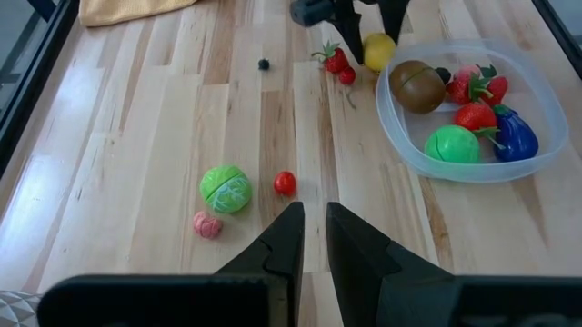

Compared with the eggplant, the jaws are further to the left in the image.
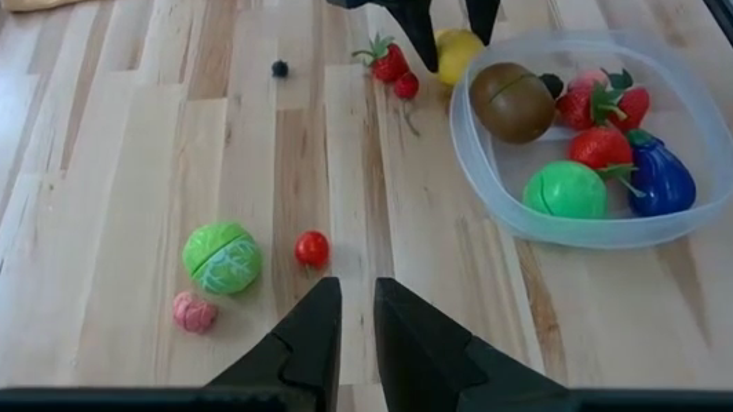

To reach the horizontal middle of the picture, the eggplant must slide left.
